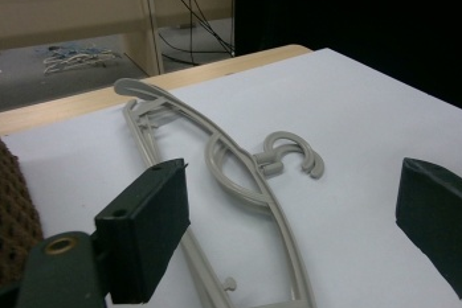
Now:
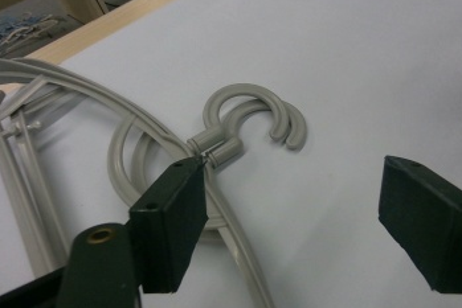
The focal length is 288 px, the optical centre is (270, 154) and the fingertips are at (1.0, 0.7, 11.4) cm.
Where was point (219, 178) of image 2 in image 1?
[268, 183]
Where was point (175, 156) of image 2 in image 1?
[245, 162]
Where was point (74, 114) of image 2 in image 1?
[173, 124]
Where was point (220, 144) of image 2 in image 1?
[269, 163]
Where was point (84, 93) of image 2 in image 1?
[186, 113]
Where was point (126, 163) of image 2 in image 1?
[214, 161]
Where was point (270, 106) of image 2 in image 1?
[303, 149]
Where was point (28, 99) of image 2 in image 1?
[152, 109]
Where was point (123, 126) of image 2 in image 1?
[213, 139]
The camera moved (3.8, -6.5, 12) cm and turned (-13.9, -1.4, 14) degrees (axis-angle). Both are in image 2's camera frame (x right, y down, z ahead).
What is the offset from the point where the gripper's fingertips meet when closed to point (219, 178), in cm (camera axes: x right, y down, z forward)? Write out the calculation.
In image 1: (268, 183)
Lens distortion: small
With the camera's turn undone = (268, 183) rotated by (13.9, 1.4, -14) degrees = (274, 112)
Shift in y = 112 - 178 = -66 px
Pixels from centre = 112 - 154 = -42 px
Depth = (focal length · move down - pixels from centre · move ahead) / shift = (288 · (-6.5) - (-42) · 12) / (-66) = (-1872 - (-504)) / (-66) = -1368 / (-66) = 20.7 cm
Right of the camera = (x - centre x) · depth / focal length = (219 - 270) · 20.7 / 288 = -3.7 cm
Down from the camera = (y - centre y) · depth / focal length = (178 - 154) · 20.7 / 288 = 1.7 cm
Offset = (right, down, depth) - fingertips = (-3.7, 1.7, 20.7) - (1.0, 0.7, 11.4) = (-4.7, 1.0, 9.3) cm
If I closed now, would that point be between the fingertips? no
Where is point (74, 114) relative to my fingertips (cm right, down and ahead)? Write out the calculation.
In image 1: (173, 124)
Lens distortion: small
With the camera's turn undone = (173, 124) rotated by (13.9, 1.4, -14) degrees = (163, 77)
Shift in x = 163 - 74 = 89 px
Pixels from centre = 163 - 270 = -107 px
Depth = (focal length · move right - pixels from centre · move ahead) / shift = (288 · 3.8 - (-107) · 12) / 89 = (1094.4 - (-1284)) / 89 = 2378.4 / 89 = 26.7 cm
Right of the camera = (x - centre x) · depth / focal length = (74 - 270) · 26.7 / 288 = -18.2 cm
Down from the camera = (y - centre y) · depth / focal length = (114 - 154) · 26.7 / 288 = -3.7 cm
Offset = (right, down, depth) - fingertips = (-18.2, -3.7, 26.7) - (1.0, 0.7, 11.4) = (-19.2, -4.4, 15.3) cm
If I closed now, would that point be between the fingertips? no
